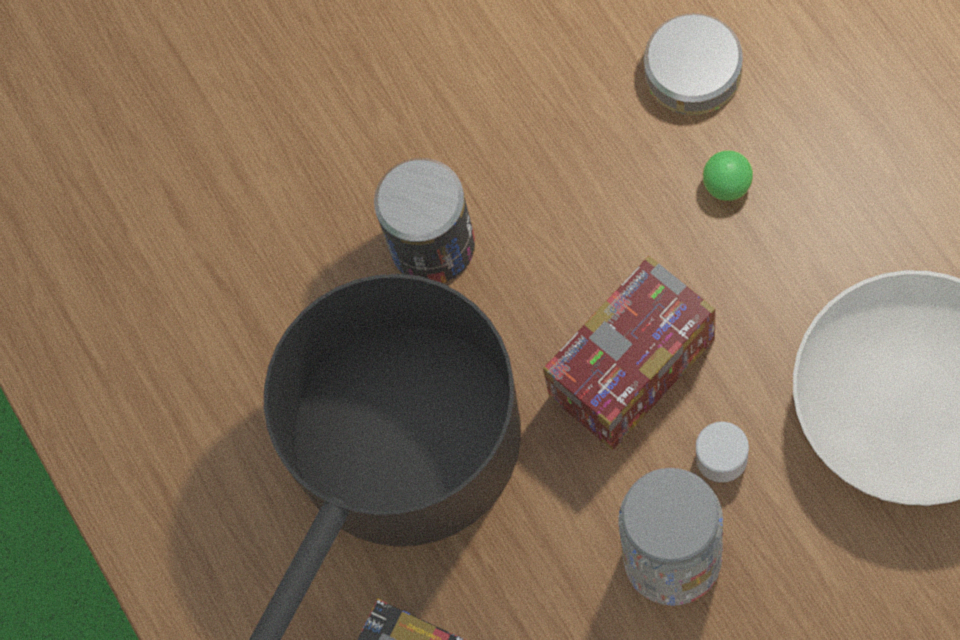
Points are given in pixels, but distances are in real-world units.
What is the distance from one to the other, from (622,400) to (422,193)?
236 mm

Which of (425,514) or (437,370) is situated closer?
(425,514)

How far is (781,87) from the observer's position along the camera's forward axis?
196.7 cm

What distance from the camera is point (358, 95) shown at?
6.571 feet

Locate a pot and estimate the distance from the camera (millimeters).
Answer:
[388,420], 1894 millimeters

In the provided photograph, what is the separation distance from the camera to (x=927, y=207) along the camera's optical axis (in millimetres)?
1917

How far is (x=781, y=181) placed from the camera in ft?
6.357

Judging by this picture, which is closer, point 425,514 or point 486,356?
point 425,514

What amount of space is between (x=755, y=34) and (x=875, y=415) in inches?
14.34

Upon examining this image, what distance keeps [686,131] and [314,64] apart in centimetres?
33.8

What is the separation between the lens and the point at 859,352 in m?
1.871

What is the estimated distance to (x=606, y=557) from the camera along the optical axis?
184.1 cm

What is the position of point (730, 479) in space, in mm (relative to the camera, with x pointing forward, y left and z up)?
(1848, -205, -131)

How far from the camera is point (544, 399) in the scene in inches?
74.47

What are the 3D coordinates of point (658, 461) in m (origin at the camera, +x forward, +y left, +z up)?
(1.864, -0.147, -0.117)

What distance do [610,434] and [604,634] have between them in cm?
16.1

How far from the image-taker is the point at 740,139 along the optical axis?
1.954 m

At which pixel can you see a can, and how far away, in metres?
[693,64], 1.944 metres
